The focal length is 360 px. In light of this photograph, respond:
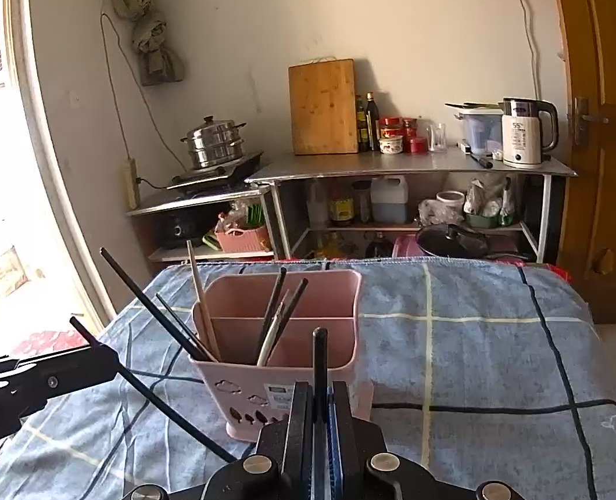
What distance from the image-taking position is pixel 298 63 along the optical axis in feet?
4.991

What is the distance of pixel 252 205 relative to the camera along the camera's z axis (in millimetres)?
1463

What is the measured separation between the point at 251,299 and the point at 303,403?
0.257 meters

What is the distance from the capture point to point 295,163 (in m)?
1.493

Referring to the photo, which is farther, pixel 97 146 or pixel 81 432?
pixel 97 146

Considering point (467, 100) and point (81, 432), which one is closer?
point (81, 432)

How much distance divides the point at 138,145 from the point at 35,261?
98.69 inches

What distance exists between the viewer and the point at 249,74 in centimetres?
160.0

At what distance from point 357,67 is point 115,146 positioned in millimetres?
1138

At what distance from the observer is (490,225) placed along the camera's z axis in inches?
54.85

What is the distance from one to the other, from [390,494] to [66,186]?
5.155ft

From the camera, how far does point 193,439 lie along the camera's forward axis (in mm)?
323

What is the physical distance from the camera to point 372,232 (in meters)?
1.672

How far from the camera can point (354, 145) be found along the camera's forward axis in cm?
153.3

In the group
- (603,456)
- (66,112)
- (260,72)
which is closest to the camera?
(603,456)

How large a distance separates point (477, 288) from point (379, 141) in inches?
46.38

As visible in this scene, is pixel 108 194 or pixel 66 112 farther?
pixel 108 194

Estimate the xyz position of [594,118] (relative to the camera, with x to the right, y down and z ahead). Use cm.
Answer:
(100.7, -52.5, 91.2)

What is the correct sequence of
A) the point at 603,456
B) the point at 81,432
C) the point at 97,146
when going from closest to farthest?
the point at 603,456, the point at 81,432, the point at 97,146

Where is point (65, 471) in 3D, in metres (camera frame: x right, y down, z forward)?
(-0.294, 0.247, 0.290)

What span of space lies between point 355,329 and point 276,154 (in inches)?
62.16

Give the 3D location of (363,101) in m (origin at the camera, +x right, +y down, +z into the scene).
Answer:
(0.240, -0.669, 1.495)

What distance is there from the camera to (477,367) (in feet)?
1.151
